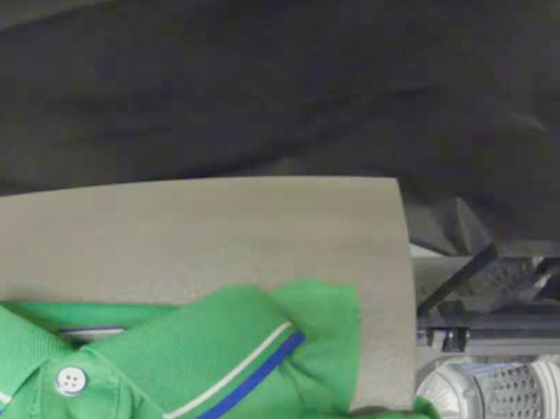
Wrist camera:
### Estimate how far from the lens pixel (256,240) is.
0.252 metres

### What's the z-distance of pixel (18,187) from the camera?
0.697 metres

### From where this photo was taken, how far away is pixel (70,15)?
0.427 metres

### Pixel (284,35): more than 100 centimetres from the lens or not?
no

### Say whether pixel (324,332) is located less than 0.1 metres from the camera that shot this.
no

